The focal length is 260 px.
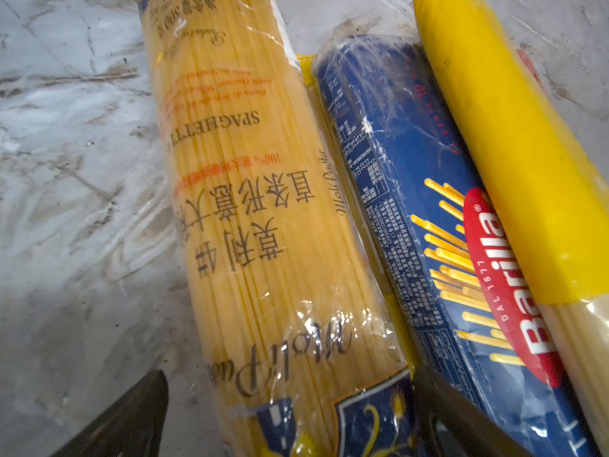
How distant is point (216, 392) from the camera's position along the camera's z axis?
0.086m

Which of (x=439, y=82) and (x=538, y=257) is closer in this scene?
(x=538, y=257)

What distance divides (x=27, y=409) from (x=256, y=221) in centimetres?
13.2

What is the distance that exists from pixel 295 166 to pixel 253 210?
0.027 meters

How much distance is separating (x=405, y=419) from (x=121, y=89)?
22.2cm

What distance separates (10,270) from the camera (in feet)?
0.387

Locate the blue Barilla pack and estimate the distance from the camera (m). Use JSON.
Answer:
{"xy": [406, 197], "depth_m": 0.119}

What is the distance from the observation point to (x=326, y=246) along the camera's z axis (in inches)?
4.05

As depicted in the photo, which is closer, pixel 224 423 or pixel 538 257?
pixel 224 423

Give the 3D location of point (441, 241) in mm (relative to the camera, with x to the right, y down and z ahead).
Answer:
(60, 6, 116)

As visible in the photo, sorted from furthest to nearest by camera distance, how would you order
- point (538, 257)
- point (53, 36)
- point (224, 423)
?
1. point (53, 36)
2. point (538, 257)
3. point (224, 423)

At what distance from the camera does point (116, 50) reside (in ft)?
0.547

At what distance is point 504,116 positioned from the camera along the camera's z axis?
11.1cm

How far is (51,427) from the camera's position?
0.105 m

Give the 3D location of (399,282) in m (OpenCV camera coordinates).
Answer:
(0.045, 0.024, 0.123)

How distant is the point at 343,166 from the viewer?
14.7cm

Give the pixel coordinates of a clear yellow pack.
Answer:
(259, 221)

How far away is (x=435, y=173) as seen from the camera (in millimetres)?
122

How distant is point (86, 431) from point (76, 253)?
0.326 feet
